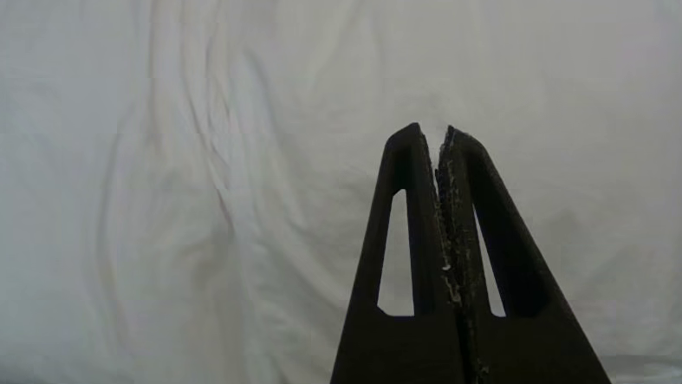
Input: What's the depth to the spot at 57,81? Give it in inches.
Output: approximately 15.9 inches
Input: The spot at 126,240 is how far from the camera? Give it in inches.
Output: approximately 15.3 inches
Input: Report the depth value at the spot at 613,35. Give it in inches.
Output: approximately 18.6 inches
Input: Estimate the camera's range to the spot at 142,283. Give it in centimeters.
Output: approximately 38.7 centimeters
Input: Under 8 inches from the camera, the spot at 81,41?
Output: no
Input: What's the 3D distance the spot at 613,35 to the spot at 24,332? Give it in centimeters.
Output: approximately 50.7 centimeters
